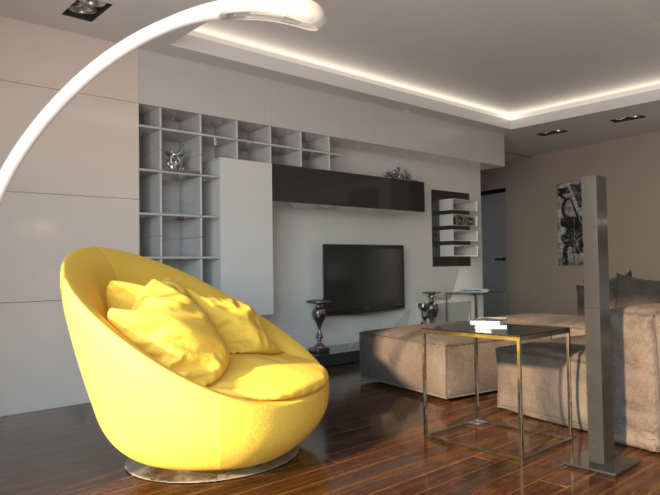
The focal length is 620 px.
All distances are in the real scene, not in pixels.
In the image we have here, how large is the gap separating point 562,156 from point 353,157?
148 inches

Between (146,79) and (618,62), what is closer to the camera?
(146,79)

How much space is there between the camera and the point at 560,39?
483 cm

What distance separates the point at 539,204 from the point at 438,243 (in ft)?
8.40

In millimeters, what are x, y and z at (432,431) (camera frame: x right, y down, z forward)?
(548, 983, 3284)

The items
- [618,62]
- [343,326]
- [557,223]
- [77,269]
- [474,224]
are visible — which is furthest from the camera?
[557,223]

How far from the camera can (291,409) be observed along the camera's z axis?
259 centimetres

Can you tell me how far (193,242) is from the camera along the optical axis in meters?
5.02

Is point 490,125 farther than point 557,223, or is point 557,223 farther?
point 557,223

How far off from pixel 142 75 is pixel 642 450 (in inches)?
160

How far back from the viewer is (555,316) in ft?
17.2

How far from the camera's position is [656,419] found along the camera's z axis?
8.93 feet

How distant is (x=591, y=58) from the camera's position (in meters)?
5.27

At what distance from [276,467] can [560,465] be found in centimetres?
126

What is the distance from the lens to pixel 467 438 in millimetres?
3107

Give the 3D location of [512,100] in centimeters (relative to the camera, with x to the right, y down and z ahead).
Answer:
(201, -162, 666)

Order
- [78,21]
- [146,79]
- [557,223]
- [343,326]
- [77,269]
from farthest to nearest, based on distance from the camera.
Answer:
[557,223], [343,326], [146,79], [78,21], [77,269]

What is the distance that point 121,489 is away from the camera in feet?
8.59

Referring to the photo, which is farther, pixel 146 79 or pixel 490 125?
pixel 490 125

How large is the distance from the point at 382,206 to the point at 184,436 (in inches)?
162

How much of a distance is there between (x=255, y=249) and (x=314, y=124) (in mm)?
1296

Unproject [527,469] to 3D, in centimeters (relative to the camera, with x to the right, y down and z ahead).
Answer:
(85, 96, 261)

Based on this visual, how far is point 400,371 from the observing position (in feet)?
14.1
